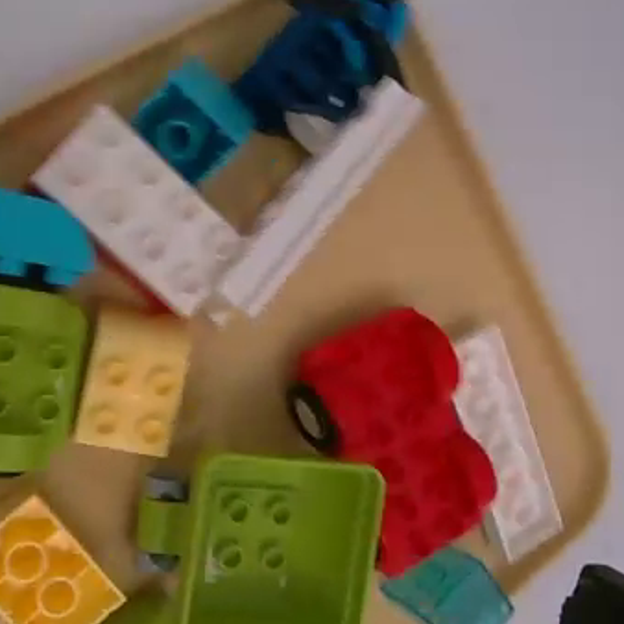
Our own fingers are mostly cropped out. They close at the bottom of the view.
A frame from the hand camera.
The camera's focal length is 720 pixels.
the yellow-orange block lateral side vs the fingertips ... Left.
the yellow-orange block z distance from camera ... 9.2 inches.
